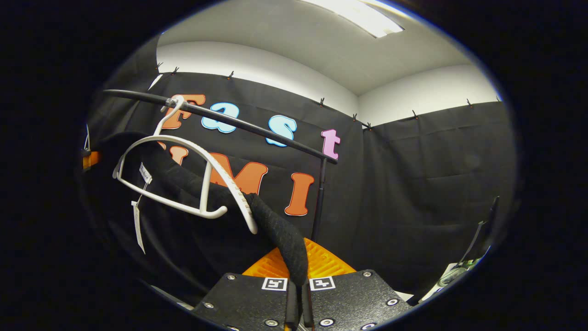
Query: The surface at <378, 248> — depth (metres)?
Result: 0.842 m
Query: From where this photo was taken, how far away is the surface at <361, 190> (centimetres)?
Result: 115.8 cm
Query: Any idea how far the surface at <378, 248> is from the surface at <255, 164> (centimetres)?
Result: 114.2 cm
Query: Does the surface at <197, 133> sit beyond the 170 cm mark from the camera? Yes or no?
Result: no
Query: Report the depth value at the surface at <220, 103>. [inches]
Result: 31.7 in
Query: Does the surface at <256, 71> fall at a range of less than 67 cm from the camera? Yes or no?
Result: no
